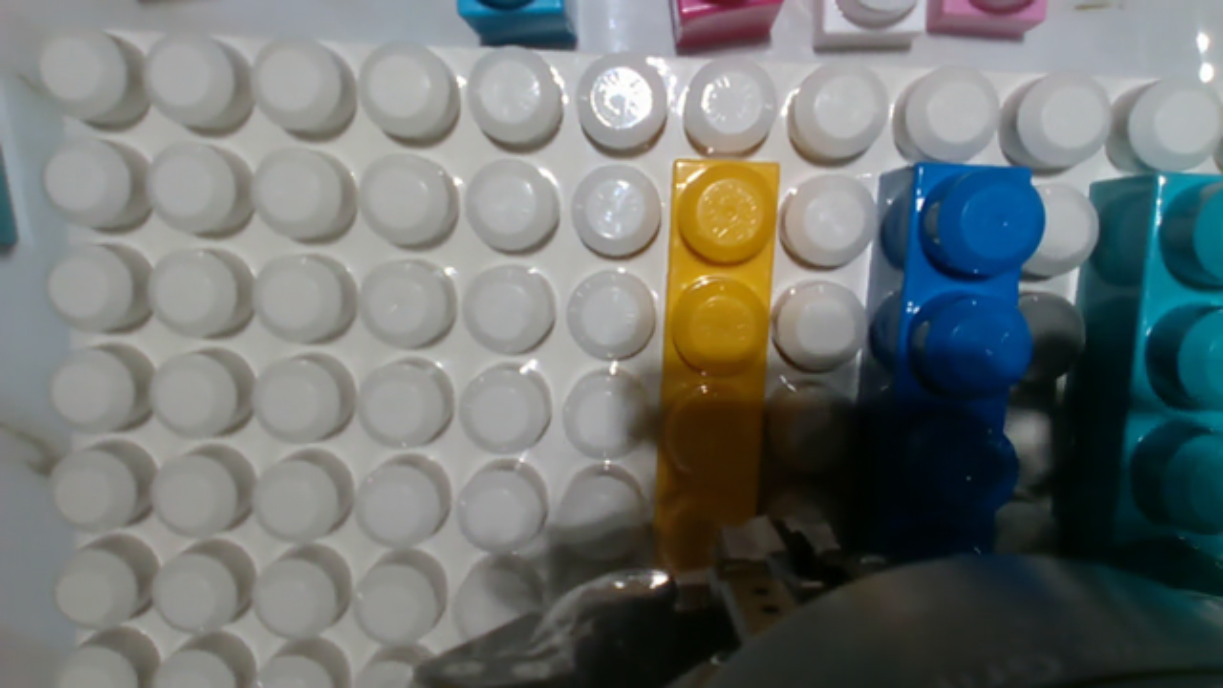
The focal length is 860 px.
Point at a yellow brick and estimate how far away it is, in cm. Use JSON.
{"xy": [723, 192], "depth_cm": 24.2}
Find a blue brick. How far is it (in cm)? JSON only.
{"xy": [944, 369], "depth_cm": 22.5}
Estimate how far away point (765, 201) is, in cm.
24.2
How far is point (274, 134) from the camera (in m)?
0.268
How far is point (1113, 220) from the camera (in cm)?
25.3
